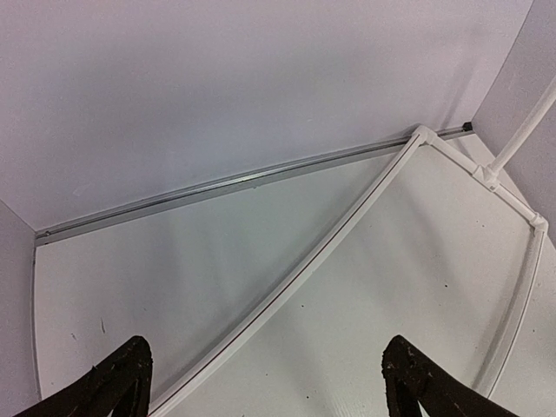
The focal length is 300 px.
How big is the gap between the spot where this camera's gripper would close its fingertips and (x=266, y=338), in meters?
0.35

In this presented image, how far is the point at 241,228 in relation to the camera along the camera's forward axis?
511 millimetres

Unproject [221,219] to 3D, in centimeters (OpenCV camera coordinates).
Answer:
(-8.6, 2.9, 52.0)

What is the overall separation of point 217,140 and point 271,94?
0.12 m

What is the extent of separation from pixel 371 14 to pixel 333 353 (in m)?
0.52

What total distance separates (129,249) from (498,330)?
0.69 meters

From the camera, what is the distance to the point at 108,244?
487 mm

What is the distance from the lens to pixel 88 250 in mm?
478

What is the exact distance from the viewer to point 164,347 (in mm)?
394

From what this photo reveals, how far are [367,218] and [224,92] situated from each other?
32.9 cm

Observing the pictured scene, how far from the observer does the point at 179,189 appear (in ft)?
1.86

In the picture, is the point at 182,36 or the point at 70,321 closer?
the point at 182,36

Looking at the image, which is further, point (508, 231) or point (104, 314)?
point (508, 231)

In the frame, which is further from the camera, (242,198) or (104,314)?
(242,198)

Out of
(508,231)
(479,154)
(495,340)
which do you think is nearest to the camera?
(495,340)

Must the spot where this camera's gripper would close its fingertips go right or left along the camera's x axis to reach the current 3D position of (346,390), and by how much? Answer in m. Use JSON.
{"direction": "right", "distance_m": 0.109}

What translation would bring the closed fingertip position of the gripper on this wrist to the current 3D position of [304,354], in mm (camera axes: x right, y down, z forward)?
(49, 169, 301)

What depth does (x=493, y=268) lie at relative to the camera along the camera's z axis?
46.1 centimetres

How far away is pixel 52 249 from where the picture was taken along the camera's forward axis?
18.70 inches

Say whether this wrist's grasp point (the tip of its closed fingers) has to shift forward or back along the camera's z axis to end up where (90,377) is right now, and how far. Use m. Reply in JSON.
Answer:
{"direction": "back", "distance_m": 0.033}

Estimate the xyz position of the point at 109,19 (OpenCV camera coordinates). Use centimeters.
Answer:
(-19.5, -22.3, 27.5)

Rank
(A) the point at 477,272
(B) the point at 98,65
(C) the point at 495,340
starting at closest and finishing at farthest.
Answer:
(B) the point at 98,65 < (C) the point at 495,340 < (A) the point at 477,272

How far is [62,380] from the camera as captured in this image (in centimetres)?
34.4

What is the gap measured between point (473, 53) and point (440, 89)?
0.12 m

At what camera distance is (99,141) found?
0.41 meters

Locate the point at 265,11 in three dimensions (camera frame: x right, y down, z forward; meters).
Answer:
(-0.007, -0.253, 0.335)

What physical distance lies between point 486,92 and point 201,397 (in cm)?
92.1
